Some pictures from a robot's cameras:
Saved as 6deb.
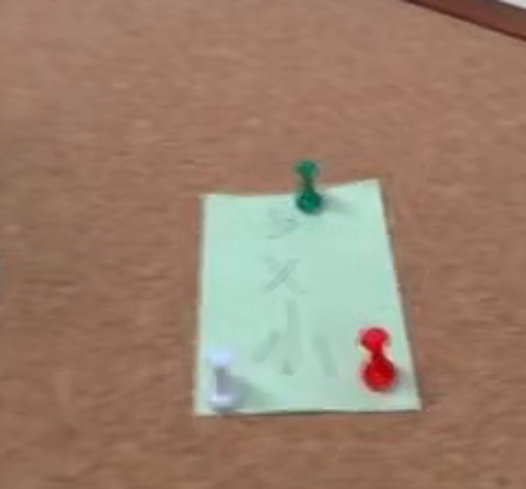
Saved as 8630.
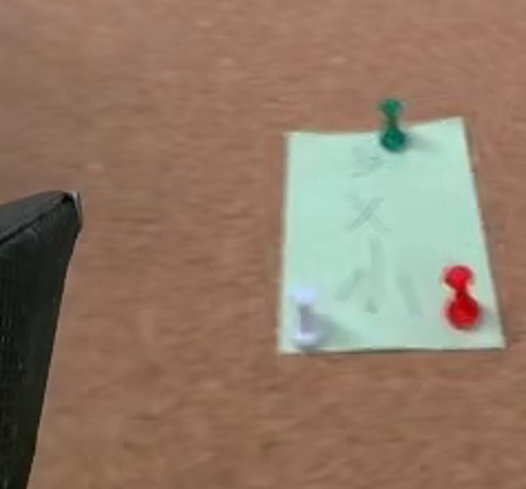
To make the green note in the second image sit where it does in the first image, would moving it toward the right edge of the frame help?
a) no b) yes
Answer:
a
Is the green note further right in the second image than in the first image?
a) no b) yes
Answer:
b
